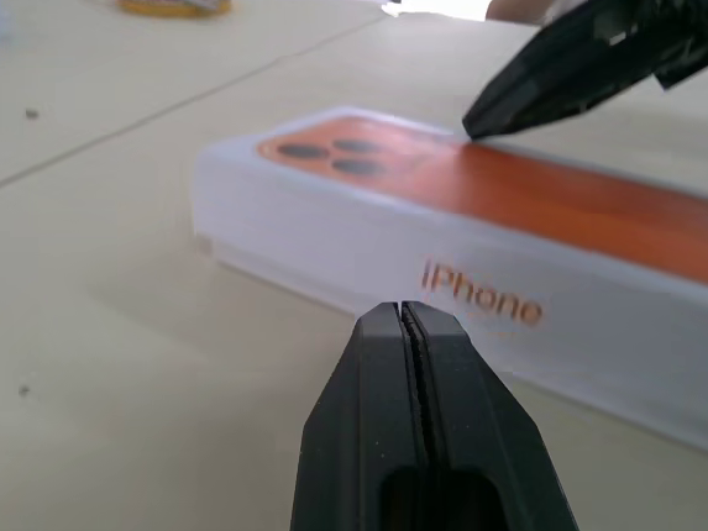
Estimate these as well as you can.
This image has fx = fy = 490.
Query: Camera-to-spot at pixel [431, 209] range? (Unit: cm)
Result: 12cm
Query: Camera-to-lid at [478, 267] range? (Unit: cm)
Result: 12cm
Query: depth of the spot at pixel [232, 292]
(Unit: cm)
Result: 15cm
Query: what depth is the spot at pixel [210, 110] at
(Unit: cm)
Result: 27cm
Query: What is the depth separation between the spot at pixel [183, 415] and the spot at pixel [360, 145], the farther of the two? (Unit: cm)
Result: 5cm
